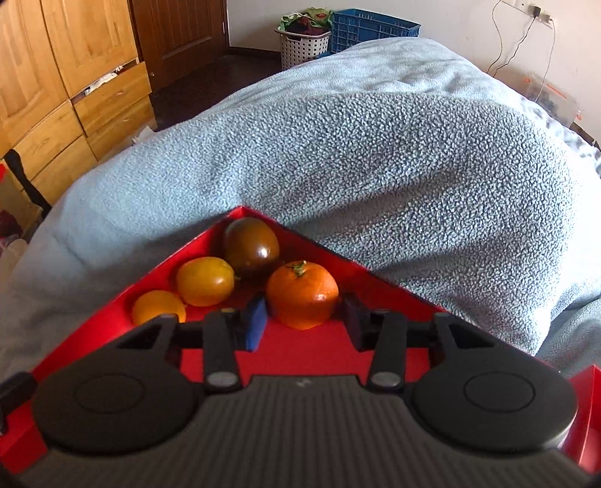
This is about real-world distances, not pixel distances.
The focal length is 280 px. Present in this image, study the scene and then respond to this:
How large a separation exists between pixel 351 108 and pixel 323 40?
158.2 cm

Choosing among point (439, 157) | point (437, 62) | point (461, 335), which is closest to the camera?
point (461, 335)

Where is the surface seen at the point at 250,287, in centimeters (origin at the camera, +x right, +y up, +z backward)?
(-3.5, -3.6, -17.8)

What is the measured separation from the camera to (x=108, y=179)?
0.201m

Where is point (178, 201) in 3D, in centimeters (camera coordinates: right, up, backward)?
(-9.3, 2.2, -19.3)

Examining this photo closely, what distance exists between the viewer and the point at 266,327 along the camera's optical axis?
6.42 inches

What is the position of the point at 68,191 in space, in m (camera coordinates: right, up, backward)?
(-0.259, 0.044, -0.225)

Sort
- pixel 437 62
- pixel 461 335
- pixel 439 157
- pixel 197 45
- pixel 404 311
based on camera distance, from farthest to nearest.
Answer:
1. pixel 197 45
2. pixel 437 62
3. pixel 404 311
4. pixel 439 157
5. pixel 461 335

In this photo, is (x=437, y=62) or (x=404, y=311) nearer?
(x=404, y=311)

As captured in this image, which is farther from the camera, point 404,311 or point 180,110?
point 180,110

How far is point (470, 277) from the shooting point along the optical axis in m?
0.134

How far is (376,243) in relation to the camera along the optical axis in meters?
0.159

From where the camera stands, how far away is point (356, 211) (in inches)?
6.27

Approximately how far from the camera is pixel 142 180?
19.1 cm

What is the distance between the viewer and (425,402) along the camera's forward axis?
47mm

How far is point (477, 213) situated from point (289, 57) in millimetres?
1681

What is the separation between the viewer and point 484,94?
42.4cm

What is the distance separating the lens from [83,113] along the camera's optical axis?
89.0 centimetres

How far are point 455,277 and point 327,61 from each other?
1.800 feet

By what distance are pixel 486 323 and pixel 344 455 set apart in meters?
0.142

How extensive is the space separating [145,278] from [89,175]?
163mm

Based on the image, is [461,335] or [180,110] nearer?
[461,335]

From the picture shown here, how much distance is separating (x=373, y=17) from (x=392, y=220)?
1.831 metres
